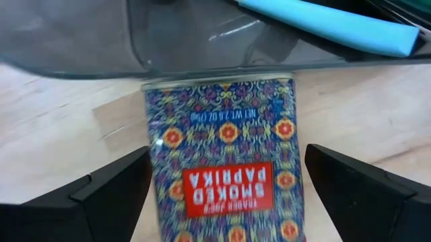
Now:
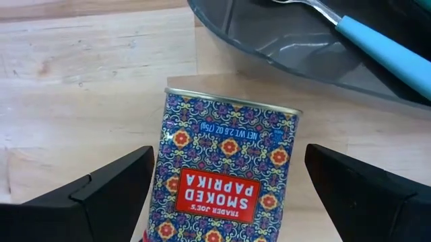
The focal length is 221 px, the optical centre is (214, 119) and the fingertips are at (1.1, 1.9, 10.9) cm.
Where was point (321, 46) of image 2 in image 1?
[242, 29]
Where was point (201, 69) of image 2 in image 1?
[121, 91]
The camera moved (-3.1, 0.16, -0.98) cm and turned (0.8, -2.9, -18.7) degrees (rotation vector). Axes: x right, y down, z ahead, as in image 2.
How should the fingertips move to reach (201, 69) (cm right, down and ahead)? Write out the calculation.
In image 1: (121, 91)
Lens distortion: small
Without the rotation = (121, 91) rotated by (-0.8, 2.9, 18.7) degrees = (147, 69)
Disparity in x = 147 - 201 = -54 px
Pixels from centre = 147 - 214 = -67 px
Depth = (focal length * move right - pixels from centre * move ahead) / disparity = (221 * (-3.1) - (-67) * (-0.98)) / (-54) = (-685.1 - 65.66) / (-54) = -750.76 / (-54) = 13.9 cm
Right of the camera = (x - centre x) * depth / focal length = (201 - 214) * 13.9 / 221 = -0.8 cm
Down from the camera = (y - centre y) * depth / focal length = (69 - 119) * 13.9 / 221 = -3.1 cm
From the fingertips = (right, down, depth) - fingertips = (-0.8, -3.1, 13.9) - (1.1, 1.9, 10.9) = (-1.9, -5.0, 3.0) cm
Would the fingertips close on that exact spot? no
